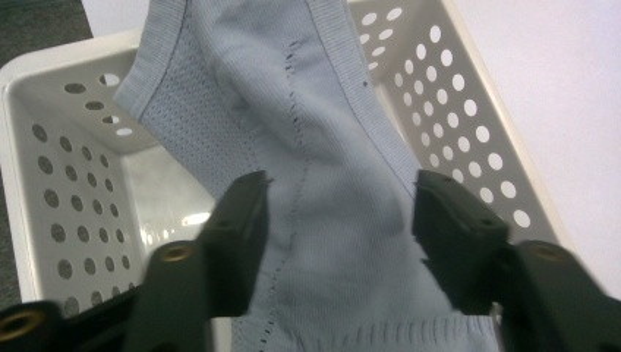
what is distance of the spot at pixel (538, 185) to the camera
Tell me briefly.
0.142 m or so.
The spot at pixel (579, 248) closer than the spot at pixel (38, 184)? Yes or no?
No
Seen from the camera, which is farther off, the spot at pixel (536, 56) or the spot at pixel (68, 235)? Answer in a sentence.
I'd go with the spot at pixel (536, 56).
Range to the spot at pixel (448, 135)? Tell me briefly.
0.185 m.
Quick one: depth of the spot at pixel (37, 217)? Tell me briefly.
0.120 m or so.
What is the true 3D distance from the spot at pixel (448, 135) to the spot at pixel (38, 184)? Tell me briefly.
Best guess: 0.200 m.
